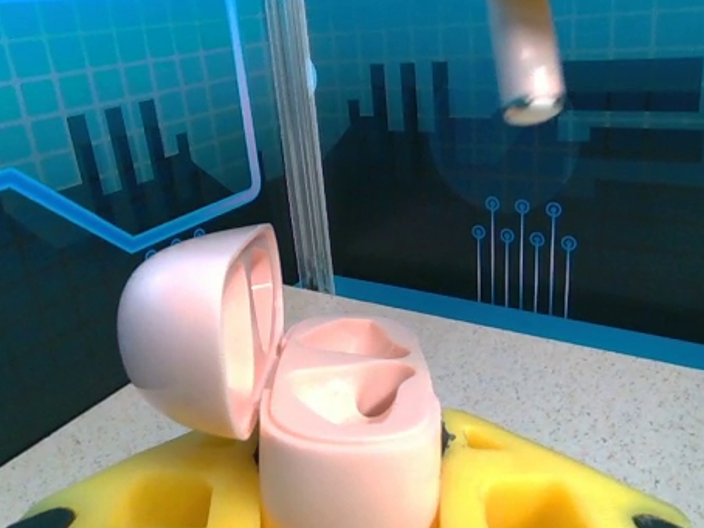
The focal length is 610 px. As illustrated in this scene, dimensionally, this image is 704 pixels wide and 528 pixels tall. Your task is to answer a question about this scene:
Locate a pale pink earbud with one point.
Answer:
(523, 56)

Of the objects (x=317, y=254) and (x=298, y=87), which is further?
(x=317, y=254)

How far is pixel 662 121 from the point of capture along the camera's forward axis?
1.953 feet

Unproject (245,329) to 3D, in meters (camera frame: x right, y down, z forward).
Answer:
(-0.012, 0.007, 0.070)

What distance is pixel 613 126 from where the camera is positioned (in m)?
0.62

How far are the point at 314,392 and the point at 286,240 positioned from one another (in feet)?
2.66

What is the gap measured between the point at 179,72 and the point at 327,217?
305mm

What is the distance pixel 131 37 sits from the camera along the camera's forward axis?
61.3 centimetres

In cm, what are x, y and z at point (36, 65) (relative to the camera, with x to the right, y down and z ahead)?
(-29.0, -18.2, 53.7)

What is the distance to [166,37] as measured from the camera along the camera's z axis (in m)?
0.65

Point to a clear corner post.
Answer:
(290, 75)

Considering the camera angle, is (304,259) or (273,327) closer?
(273,327)

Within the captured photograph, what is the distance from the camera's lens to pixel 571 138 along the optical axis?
65.1cm

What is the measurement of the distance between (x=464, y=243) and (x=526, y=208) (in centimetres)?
9.8

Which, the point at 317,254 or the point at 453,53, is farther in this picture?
the point at 317,254

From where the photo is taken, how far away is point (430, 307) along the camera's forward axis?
799mm

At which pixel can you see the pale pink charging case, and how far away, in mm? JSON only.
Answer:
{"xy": [346, 454], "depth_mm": 58}

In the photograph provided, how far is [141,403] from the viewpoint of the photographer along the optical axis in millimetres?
637

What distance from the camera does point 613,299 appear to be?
695 mm

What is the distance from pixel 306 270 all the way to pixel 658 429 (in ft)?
1.70
